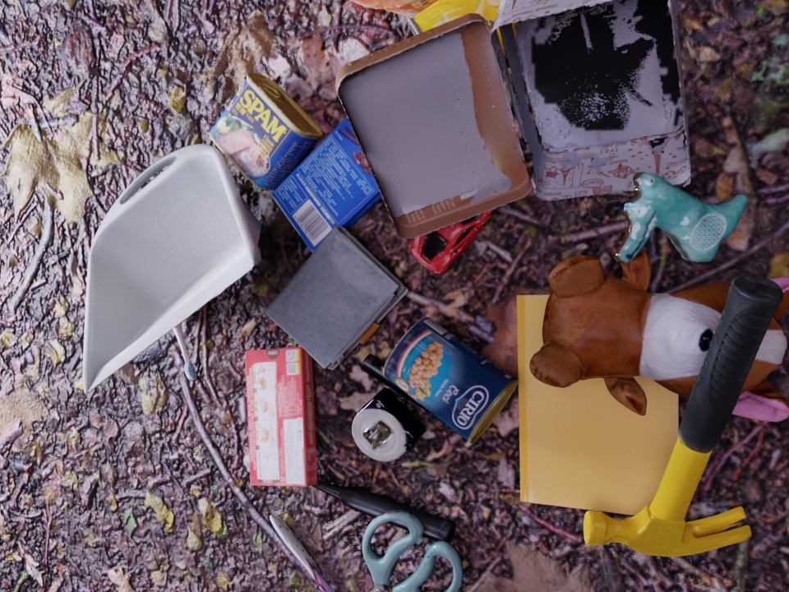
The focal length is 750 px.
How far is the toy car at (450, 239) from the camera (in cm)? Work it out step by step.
Edge pixels: (408, 248), (491, 216)
Physical size: about 8.8 cm
Size in pixels = sqrt((491 - 408)^2 + (248 - 216)^2) = 89 px
Distance = focal length * physical size / size in pixels = 750 * 8.8 / 89 = 74.2 cm
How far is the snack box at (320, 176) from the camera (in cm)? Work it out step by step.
Edge pixels: (285, 216), (366, 158)
Physical size: about 10.5 cm
Size in pixels = sqrt((366 - 285)^2 + (216 - 158)^2) = 100 px
Distance = focal length * physical size / size in pixels = 750 * 10.5 / 100 = 78.8 cm
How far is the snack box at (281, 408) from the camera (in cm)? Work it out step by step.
Edge pixels: (278, 348), (282, 486)
Physical size: about 15.4 cm
Size in pixels = sqrt((282 - 278)^2 + (486 - 348)^2) = 138 px
Distance = focal length * physical size / size in pixels = 750 * 15.4 / 138 = 83.7 cm
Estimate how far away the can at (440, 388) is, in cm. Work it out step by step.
Edge pixels: (397, 343), (496, 415)
Physical size: about 12.0 cm
Size in pixels = sqrt((496 - 397)^2 + (415 - 343)^2) = 122 px
Distance = focal length * physical size / size in pixels = 750 * 12.0 / 122 = 73.8 cm
